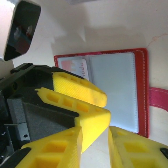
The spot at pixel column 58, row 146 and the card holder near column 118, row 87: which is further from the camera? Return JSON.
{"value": "card holder near column 118, row 87"}

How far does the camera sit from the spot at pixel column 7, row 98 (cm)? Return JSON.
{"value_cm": 10.2}

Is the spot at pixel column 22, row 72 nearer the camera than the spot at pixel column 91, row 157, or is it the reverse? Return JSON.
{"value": "spot at pixel column 22, row 72"}

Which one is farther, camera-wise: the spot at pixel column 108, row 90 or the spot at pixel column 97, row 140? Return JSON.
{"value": "spot at pixel column 97, row 140"}

